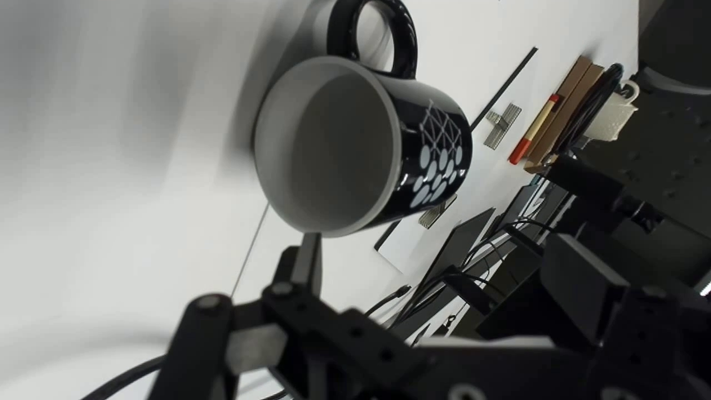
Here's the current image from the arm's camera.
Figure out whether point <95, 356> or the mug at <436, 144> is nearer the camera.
The mug at <436, 144>.
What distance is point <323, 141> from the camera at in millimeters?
237 mm.
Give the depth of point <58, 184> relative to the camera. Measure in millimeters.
154 mm.
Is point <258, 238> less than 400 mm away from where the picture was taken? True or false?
True.
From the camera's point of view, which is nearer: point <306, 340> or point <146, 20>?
Point <306, 340>.
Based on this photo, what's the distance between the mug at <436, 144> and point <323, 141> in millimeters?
74 mm.
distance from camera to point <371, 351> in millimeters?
85 mm.
